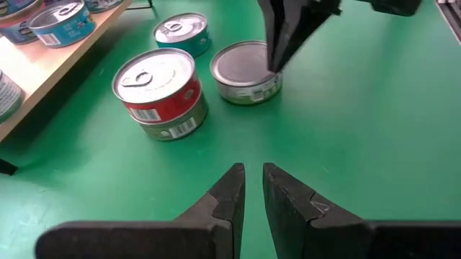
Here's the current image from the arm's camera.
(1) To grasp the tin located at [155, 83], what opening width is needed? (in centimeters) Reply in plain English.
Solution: The physical width of the tin located at [155, 83] comes out to 7.4 cm.
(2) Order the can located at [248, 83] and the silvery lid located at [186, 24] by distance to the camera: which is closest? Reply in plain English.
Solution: Looking at the can located at [248, 83] and the silvery lid located at [186, 24], the camera sits closer to the can.
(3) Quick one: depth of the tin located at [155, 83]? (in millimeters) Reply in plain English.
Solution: In this image, the depth of the tin located at [155, 83] is roughly 232 mm.
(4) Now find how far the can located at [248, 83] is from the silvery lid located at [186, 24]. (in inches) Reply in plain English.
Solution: The distance of the silvery lid located at [186, 24] from the can located at [248, 83] is about 6.9 in.
